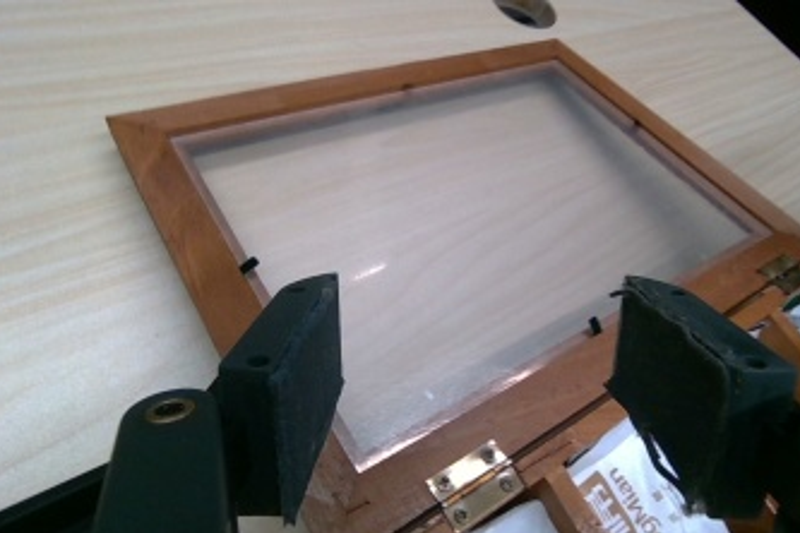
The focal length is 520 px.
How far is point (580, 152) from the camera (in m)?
0.304
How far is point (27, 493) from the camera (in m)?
0.152
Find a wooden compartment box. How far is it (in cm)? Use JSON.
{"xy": [469, 178], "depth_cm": 26.7}
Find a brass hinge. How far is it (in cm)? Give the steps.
Pixel: (474, 486)
Endpoints: (442, 507), (511, 464)
Size in the image = sqrt((511 - 442)^2 + (507 - 464)^2) = 81 px
Actual size ≈ 2.3 cm
Distance from the camera = focal length * actual size / size in the image = 520 * 2.3 / 81 = 14.8 cm
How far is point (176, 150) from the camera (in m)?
0.205
